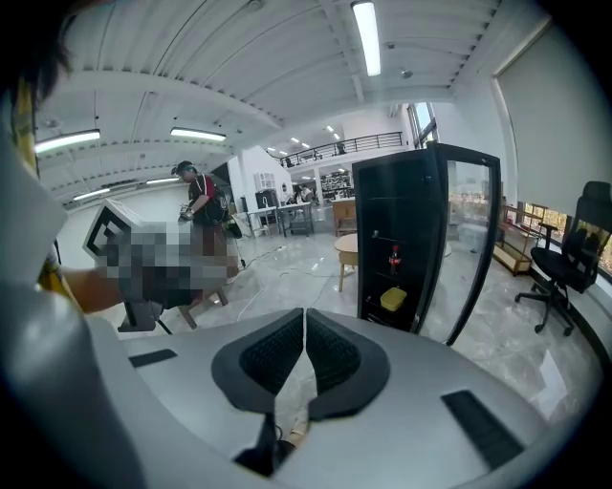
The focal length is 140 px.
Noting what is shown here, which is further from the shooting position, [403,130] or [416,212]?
[403,130]

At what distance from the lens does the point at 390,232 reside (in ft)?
2.216

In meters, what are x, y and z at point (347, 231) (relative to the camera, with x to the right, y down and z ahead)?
(0.863, -0.216, 3.032)

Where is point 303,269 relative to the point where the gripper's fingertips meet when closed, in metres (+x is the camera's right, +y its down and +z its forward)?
(-0.042, 0.321, 1.790)

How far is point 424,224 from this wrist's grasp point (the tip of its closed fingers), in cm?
66.8

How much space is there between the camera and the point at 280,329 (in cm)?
8.0

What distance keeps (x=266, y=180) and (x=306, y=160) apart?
1.815 meters

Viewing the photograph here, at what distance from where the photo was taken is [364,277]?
2.537 feet

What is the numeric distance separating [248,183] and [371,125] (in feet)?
17.667

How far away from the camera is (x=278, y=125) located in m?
2.894

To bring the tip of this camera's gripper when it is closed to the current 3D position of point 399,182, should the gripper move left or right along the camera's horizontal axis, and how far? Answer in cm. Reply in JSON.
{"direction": "right", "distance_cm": 38.9}

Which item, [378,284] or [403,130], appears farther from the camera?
[403,130]

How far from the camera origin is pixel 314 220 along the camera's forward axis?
3.706m

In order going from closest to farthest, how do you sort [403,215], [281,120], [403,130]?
[403,215] → [281,120] → [403,130]

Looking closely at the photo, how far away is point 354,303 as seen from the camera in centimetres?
117.5

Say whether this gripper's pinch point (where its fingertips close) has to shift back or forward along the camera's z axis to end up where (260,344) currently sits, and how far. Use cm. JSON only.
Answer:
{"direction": "back", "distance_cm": 4.1}

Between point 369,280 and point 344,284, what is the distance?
69.9cm

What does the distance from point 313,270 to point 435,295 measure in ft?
4.871

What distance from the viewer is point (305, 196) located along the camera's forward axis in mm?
4862

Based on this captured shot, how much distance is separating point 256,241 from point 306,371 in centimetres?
336.4

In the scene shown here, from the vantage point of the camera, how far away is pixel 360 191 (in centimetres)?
62.8

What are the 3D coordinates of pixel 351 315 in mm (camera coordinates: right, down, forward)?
(349, 587, 1049)

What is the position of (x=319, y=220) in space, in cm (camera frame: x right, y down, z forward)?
(32.3, -55.4, 367.8)

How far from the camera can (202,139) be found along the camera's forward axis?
8.919 feet

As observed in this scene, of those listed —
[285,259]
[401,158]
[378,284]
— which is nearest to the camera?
[401,158]

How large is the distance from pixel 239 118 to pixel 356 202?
11.209 feet

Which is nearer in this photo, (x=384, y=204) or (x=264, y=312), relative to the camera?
(x=384, y=204)
